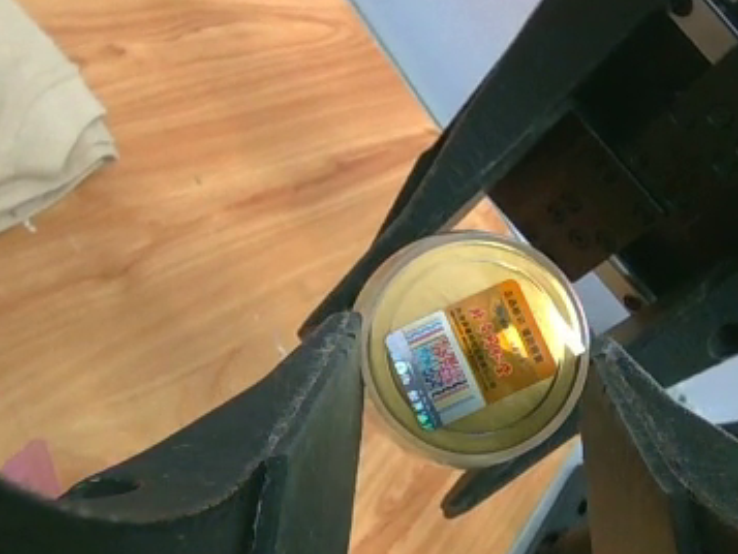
Query: If I'm looking through this camera, how far away is the spot at (391, 7)?
A: 139 cm
B: 456 cm
C: 252 cm
D: 77 cm
Result: D
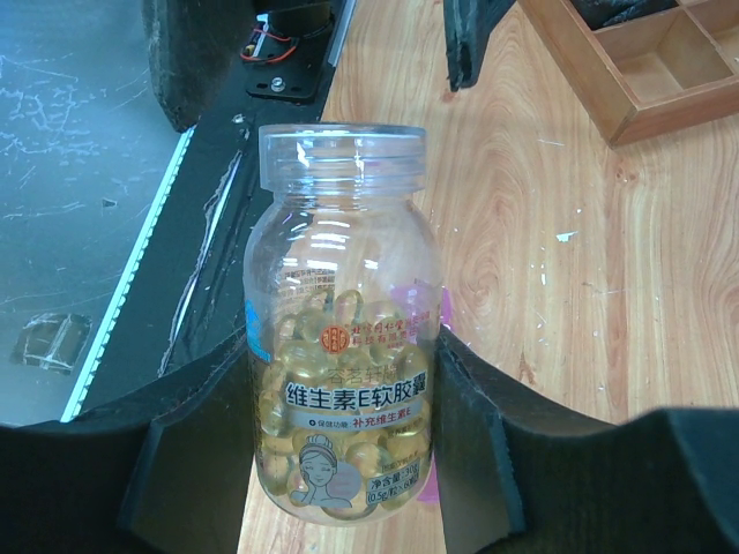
Query: If I'm looking through this camera, how far away is the spot at (326, 429)?
A: 7 cm
B: 10 cm
Result: B
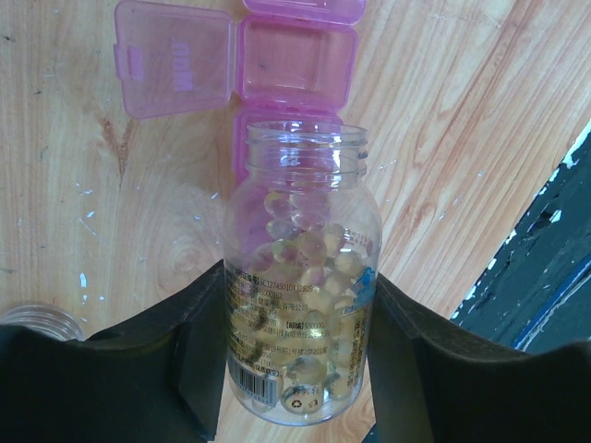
Query: If I'm looking through this camera, how far away is the spot at (85, 234)?
A: 31 cm
B: 16 cm
Result: B
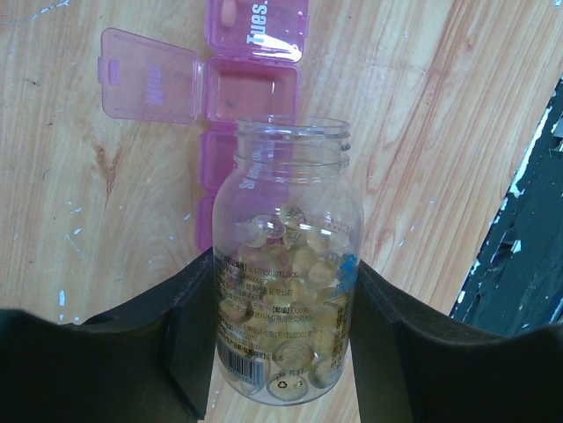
Query: If I'm looking through this camera, how far away is the spot at (227, 39)?
A: 8 cm
B: 24 cm
C: 14 cm
D: 44 cm
Result: C
